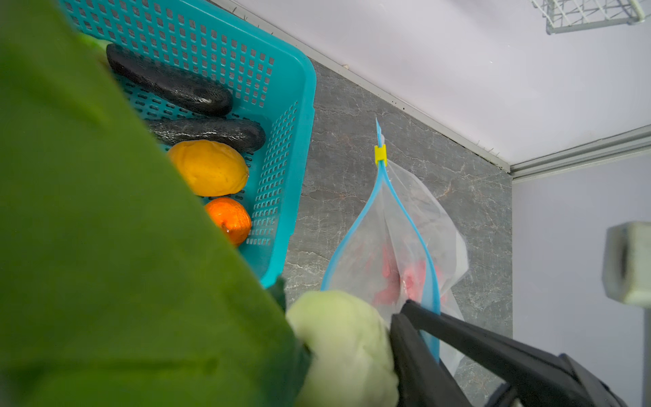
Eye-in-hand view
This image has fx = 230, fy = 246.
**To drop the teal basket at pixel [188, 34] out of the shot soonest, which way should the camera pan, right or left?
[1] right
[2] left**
[1]

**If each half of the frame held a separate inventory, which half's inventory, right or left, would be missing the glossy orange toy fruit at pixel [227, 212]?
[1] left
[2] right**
[2]

